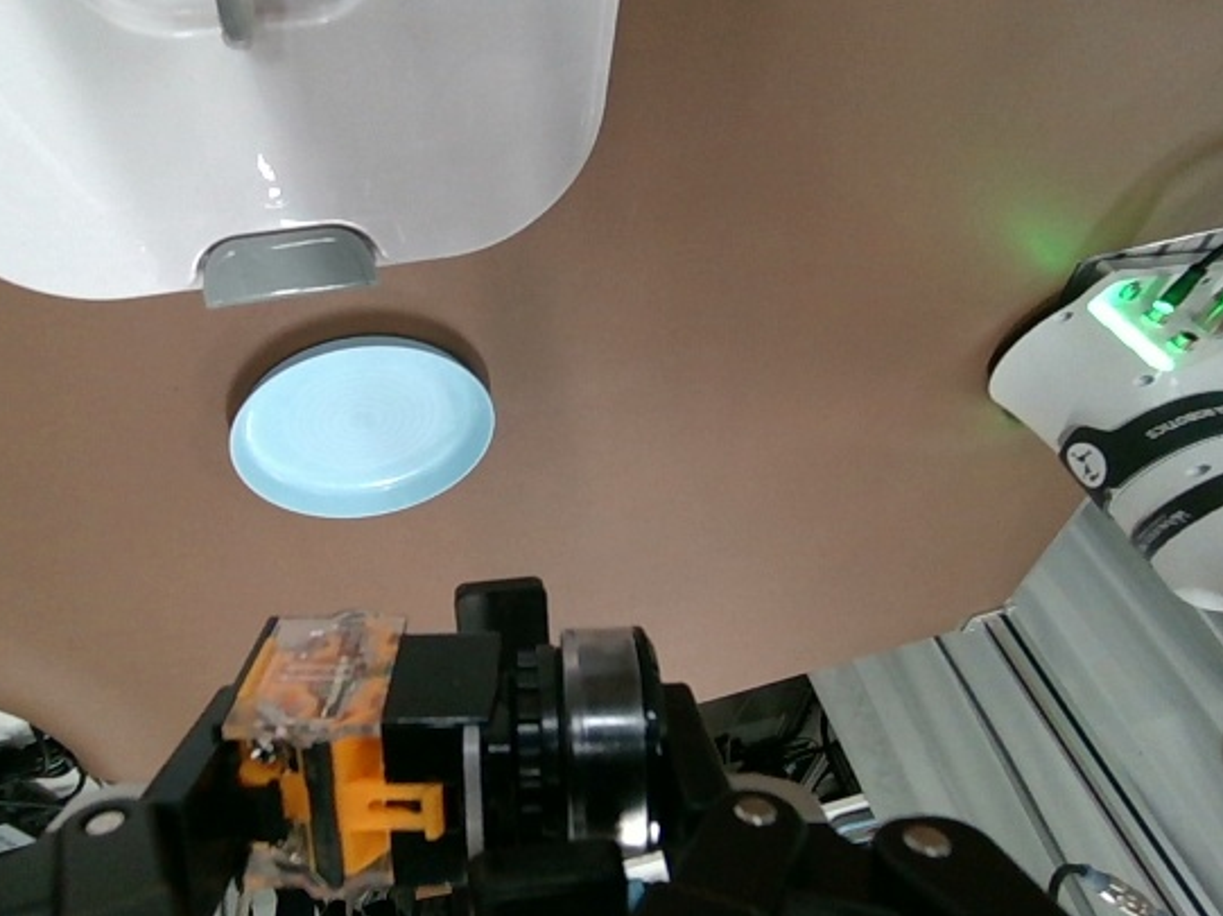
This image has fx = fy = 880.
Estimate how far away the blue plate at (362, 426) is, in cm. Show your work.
True size ≈ 18.3 cm
Edge pixels: (233, 427), (493, 427)
Size in pixels = 493 - 233 = 260 px
Depth = focal length * true size / size in pixels = 880 * 18.3 / 260 = 61.9 cm
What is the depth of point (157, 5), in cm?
24.7
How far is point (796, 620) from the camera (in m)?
1.10
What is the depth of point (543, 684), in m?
0.14
